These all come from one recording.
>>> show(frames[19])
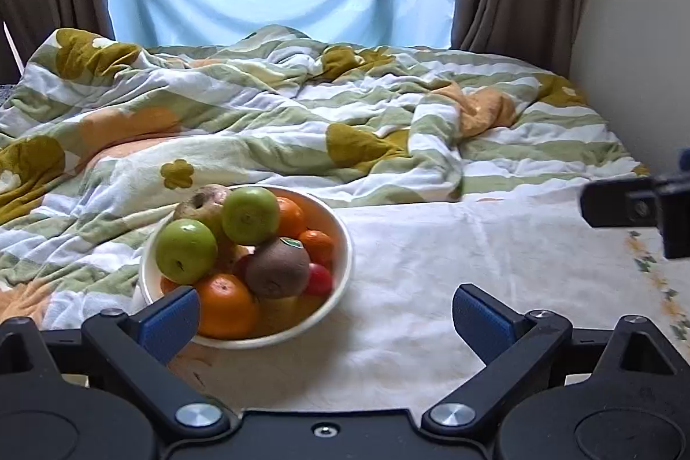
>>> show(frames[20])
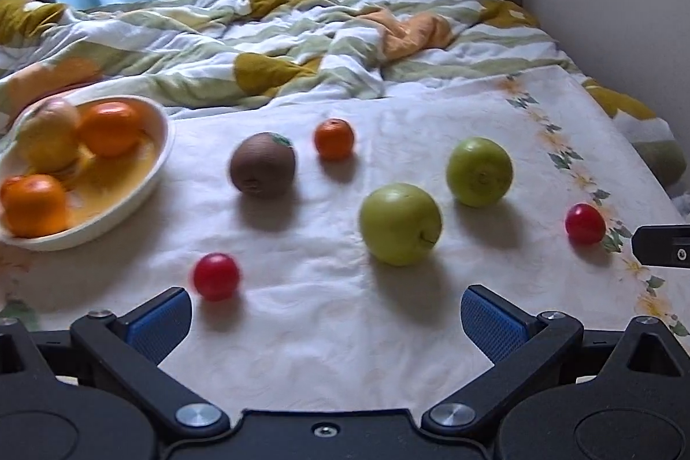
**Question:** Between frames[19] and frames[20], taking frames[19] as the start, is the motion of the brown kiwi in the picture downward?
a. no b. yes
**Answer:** a

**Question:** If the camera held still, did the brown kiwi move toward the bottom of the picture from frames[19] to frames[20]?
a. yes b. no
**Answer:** b

